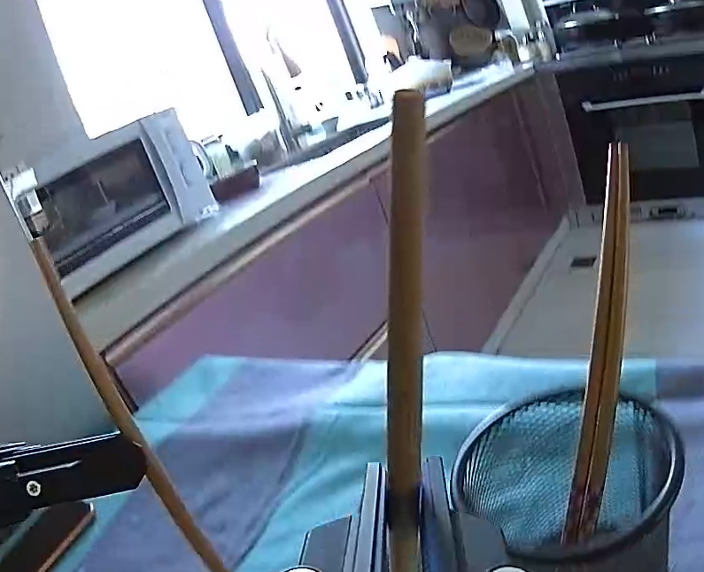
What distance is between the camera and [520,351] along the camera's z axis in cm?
166.3

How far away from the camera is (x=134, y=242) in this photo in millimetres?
945

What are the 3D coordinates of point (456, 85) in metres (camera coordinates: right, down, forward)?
(0.397, -0.801, 2.025)

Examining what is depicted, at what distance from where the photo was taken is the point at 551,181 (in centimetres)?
223.4

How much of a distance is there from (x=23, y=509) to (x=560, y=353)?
5.347ft

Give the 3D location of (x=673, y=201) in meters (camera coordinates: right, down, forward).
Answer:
(1.386, -0.405, 2.062)

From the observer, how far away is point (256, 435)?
417mm

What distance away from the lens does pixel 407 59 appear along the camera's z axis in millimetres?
2237

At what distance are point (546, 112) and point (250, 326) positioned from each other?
1862mm

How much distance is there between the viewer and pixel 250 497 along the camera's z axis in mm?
362

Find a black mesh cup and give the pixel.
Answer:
(559, 483)

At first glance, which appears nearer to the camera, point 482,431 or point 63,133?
point 482,431

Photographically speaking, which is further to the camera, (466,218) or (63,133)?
(466,218)

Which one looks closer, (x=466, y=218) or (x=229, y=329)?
(x=229, y=329)

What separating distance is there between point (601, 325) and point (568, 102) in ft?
7.426

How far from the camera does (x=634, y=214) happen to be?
7.210 ft

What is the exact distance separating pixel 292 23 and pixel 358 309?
1522 millimetres

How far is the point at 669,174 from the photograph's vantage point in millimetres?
2023
